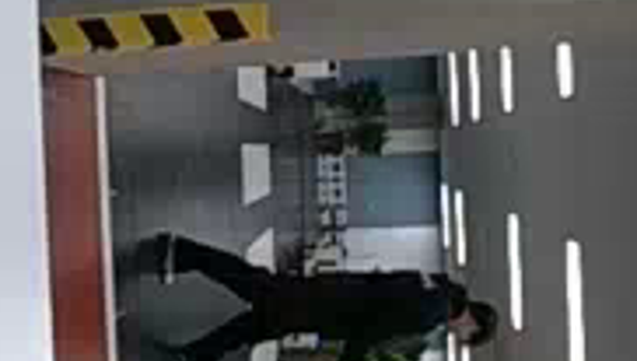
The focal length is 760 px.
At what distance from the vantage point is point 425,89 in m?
7.932

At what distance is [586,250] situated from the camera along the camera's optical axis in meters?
6.151

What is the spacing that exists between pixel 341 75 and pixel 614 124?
127.66 inches

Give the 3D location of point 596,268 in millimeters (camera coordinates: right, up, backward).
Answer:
(2006, -635, -5918)

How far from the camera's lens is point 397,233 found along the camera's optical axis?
26.442 feet

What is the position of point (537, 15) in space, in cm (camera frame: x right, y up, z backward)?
(60.1, 46.3, -220.9)

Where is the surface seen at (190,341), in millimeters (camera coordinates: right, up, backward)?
(-779, -967, -4538)

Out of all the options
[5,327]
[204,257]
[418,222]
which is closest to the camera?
[5,327]

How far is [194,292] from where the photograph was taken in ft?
15.320

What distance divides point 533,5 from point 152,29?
103.5 centimetres

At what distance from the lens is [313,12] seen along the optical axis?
6.862ft

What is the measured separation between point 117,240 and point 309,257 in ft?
16.063

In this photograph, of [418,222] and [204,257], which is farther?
[418,222]

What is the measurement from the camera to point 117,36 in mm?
2138

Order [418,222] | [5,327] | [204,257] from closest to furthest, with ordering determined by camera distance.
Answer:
[5,327]
[204,257]
[418,222]

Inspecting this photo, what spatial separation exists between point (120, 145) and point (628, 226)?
3440 millimetres

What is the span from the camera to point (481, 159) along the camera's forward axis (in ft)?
25.457

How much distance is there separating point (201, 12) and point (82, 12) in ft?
1.162

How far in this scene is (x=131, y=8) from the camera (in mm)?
2110

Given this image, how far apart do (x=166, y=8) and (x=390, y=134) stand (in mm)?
6019

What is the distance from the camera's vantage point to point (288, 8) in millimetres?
2096

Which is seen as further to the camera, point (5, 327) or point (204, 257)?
point (204, 257)
